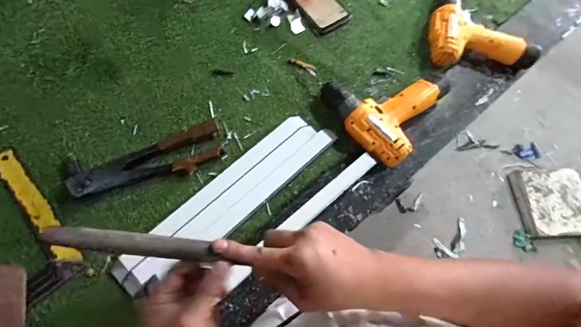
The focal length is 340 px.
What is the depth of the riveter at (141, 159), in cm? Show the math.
Edges: (63, 180), (217, 137)
Real size: about 26.8 cm
Apparent size = sqrt((217 - 63)^2 + (180 - 137)^2) = 160 px
Depth = focal length * real size / apparent size = 340 * 26.8 / 160 = 57.0 cm
